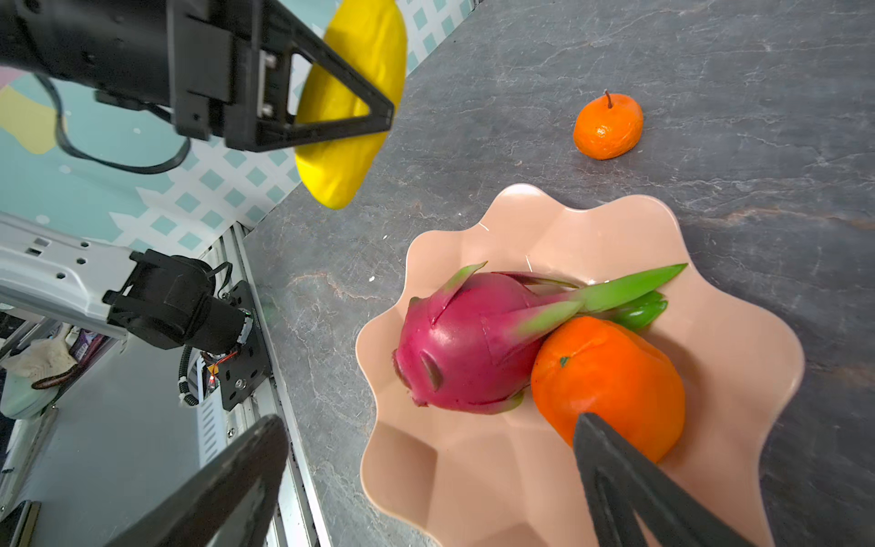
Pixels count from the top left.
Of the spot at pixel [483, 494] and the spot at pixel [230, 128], the spot at pixel [483, 494] is lower.
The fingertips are 6.5 inches off the table.
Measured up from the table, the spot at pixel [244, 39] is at 9.6 inches.
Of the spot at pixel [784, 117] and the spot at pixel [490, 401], the spot at pixel [490, 401] is higher.
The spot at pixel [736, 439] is 1.8 inches above the table.
